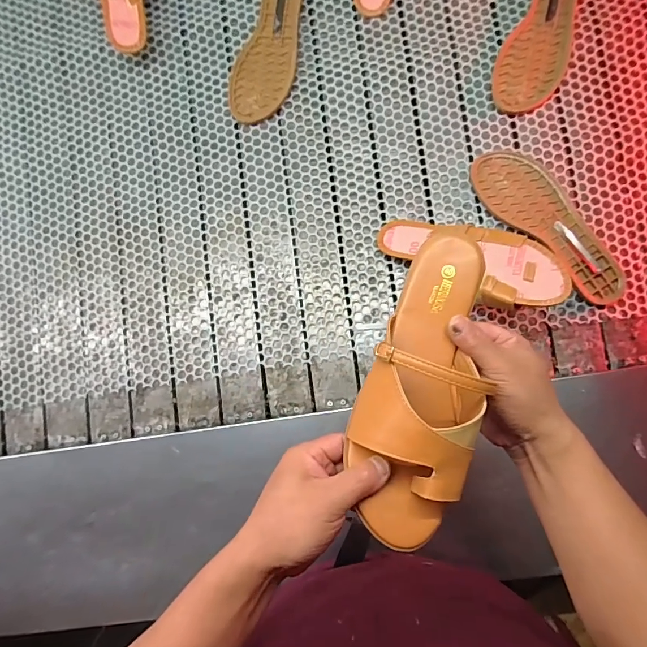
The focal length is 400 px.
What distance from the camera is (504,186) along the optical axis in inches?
21.94

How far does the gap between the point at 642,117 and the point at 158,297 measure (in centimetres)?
71.6

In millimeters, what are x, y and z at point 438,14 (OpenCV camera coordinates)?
(168, -441, 616)

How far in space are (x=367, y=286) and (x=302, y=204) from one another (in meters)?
0.153

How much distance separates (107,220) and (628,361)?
2.512 ft

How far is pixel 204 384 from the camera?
580 mm

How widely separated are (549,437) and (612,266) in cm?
33.8

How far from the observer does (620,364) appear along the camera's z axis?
19.92 inches

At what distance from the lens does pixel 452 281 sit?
1.091ft

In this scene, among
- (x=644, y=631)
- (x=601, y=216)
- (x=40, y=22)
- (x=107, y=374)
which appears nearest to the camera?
(x=644, y=631)

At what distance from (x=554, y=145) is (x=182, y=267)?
0.551m

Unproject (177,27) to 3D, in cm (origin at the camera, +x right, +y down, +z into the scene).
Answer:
(-21.6, -43.9, 66.3)

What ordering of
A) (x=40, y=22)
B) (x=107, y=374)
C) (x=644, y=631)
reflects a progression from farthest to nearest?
(x=40, y=22) → (x=107, y=374) → (x=644, y=631)

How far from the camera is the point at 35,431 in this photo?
1.988ft

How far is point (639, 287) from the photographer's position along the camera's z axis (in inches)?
20.43

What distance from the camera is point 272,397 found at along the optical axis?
56.6 cm

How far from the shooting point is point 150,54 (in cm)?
66.1

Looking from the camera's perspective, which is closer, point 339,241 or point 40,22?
point 339,241

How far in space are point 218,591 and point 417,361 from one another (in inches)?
8.36

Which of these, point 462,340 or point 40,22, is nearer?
point 462,340

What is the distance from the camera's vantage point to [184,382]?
584 millimetres

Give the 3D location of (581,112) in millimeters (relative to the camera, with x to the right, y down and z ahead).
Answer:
(357, -287, 565)

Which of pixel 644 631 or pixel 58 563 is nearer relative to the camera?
pixel 644 631
